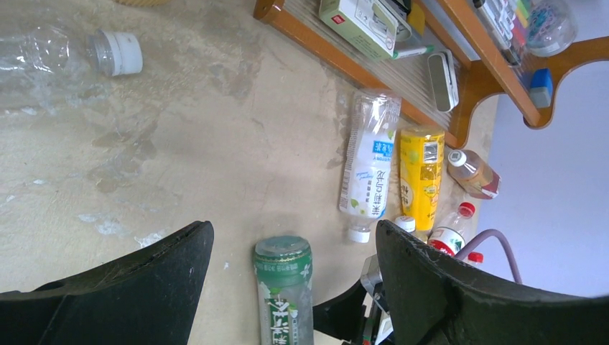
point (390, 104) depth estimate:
402 millimetres.
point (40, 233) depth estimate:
235 millimetres.
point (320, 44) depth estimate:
371 millimetres.
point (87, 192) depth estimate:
253 millimetres.
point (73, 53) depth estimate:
239 millimetres.
